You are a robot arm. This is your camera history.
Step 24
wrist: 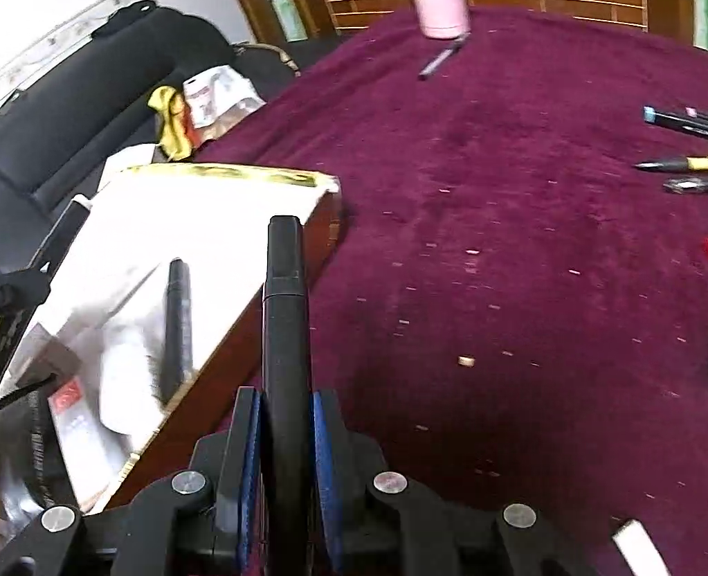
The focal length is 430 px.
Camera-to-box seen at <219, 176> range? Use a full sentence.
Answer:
Seen from the camera, the box seen at <219, 176> lies at a depth of 11.9 inches.
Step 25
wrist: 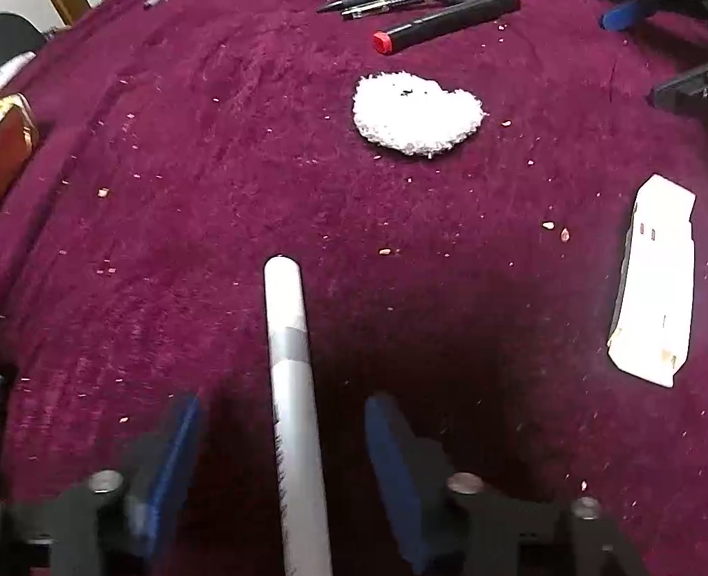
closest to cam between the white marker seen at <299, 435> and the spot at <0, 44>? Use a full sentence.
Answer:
Comparing how far the white marker seen at <299, 435> and the spot at <0, 44> are from the camera, the nearer is the white marker seen at <299, 435>.
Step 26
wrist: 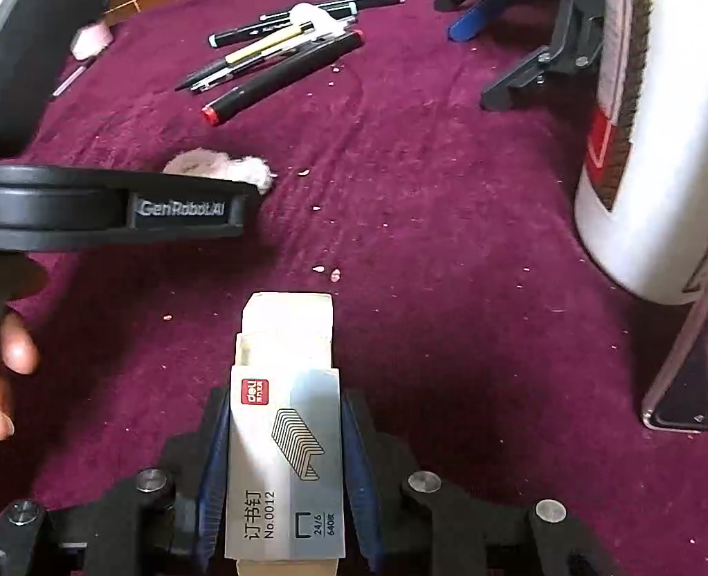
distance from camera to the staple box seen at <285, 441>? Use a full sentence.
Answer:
From the viewpoint of this photo, the staple box seen at <285, 441> is 4.1 inches away.
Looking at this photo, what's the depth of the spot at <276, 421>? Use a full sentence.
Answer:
The distance from the camera to the spot at <276, 421> is 4.2 inches.
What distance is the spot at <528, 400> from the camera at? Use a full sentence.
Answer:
The spot at <528, 400> sits 5.2 inches from the camera.
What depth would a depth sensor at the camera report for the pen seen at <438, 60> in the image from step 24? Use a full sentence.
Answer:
Along the camera's viewing axis, the pen seen at <438, 60> in the image from step 24 is 17.1 inches out.
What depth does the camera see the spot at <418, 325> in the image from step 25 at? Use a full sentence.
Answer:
Relative to the camera, the spot at <418, 325> in the image from step 25 sits at a depth of 5.7 inches.
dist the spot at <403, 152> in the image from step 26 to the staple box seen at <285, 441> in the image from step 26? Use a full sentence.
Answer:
In the real scene, the spot at <403, 152> in the image from step 26 and the staple box seen at <285, 441> in the image from step 26 are separated by 6.3 inches, point to point.
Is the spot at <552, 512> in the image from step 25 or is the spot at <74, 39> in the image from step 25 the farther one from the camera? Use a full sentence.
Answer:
Between the spot at <74, 39> in the image from step 25 and the spot at <552, 512> in the image from step 25, the one that lies farther from the camera is the spot at <74, 39> in the image from step 25.
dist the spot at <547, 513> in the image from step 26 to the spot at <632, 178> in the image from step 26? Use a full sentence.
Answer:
As the crow flies, the spot at <547, 513> in the image from step 26 to the spot at <632, 178> in the image from step 26 is 4.2 inches.
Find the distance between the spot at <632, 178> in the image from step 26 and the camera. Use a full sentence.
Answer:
The spot at <632, 178> in the image from step 26 has a depth from the camera of 4.6 inches.
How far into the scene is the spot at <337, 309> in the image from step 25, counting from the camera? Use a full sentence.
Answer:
The camera's distance to the spot at <337, 309> in the image from step 25 comes out to 6.0 inches.
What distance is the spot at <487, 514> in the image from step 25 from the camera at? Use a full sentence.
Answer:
The photo places the spot at <487, 514> in the image from step 25 at a depth of 2.7 inches.
